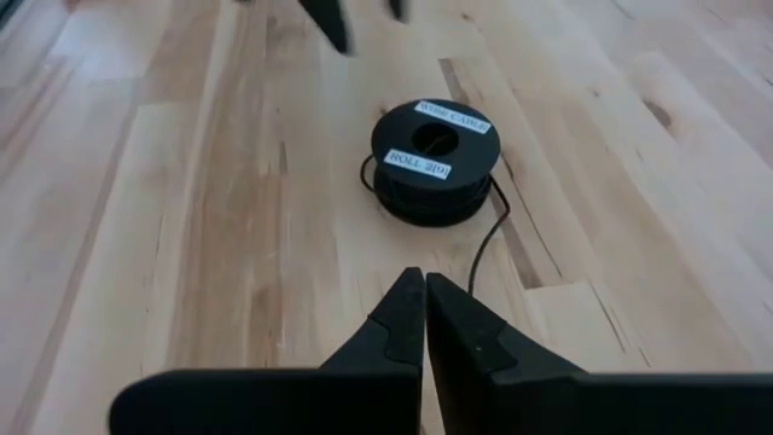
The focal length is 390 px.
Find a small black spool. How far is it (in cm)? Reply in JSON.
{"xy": [430, 199], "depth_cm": 19.4}
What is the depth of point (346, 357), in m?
0.061
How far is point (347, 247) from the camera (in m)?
0.208
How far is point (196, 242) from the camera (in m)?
0.211
